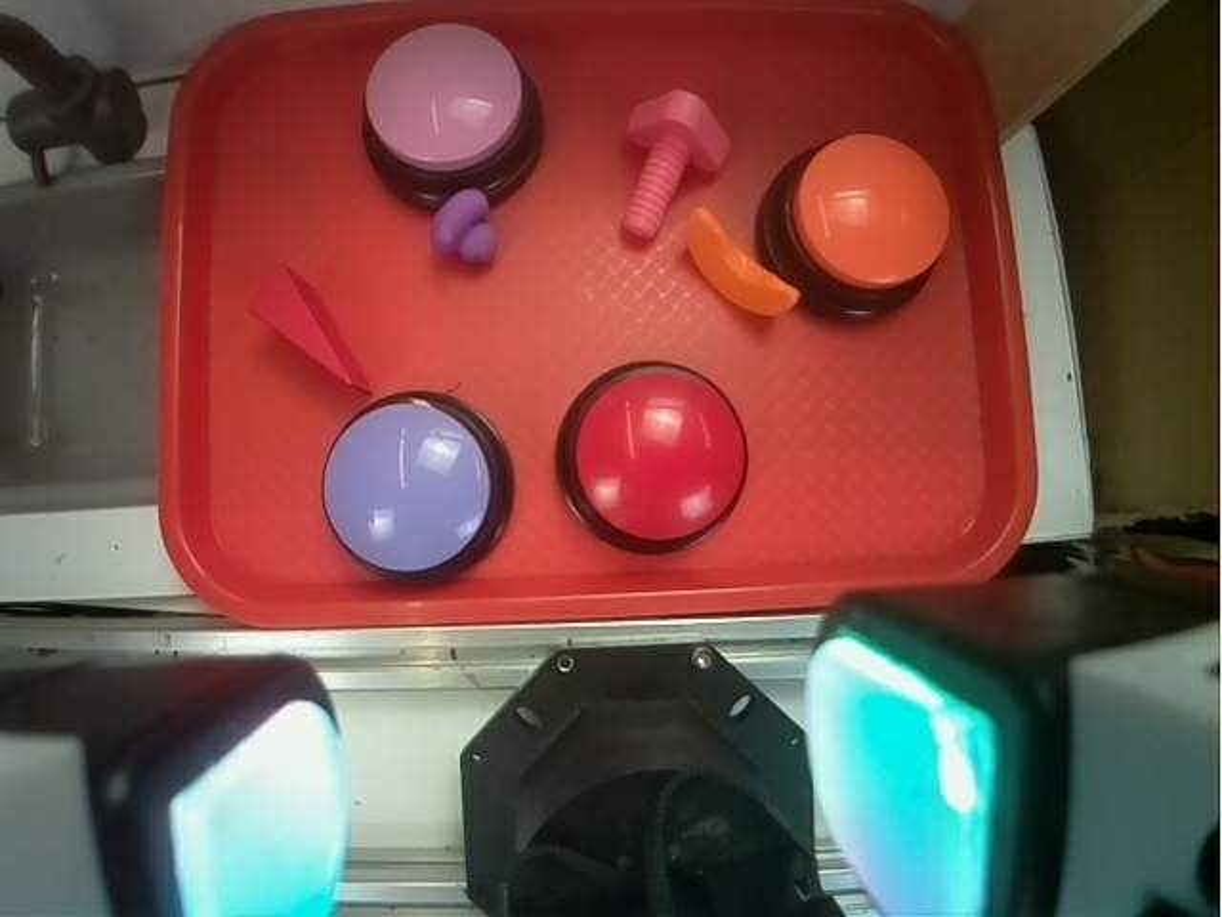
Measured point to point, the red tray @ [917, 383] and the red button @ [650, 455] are 0.143 m apart.
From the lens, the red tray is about 0.303 m away.
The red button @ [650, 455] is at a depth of 0.271 m.
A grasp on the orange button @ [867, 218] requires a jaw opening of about 0.073 m.
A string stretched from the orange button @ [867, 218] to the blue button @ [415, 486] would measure 0.232 m.
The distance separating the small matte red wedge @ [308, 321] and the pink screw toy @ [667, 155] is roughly 0.178 m.
